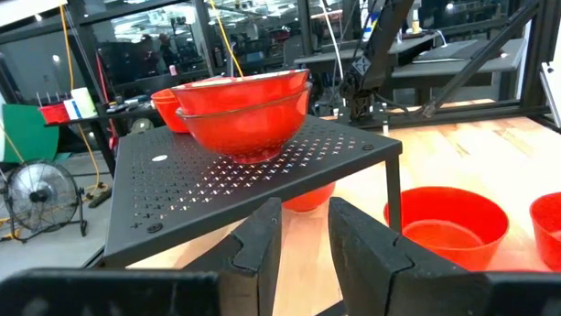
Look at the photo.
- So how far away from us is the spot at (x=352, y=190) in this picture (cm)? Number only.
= 50.0
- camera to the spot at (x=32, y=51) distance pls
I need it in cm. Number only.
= 238.0
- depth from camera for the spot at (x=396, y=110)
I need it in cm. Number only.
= 81.5
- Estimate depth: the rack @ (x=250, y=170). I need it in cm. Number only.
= 24.9
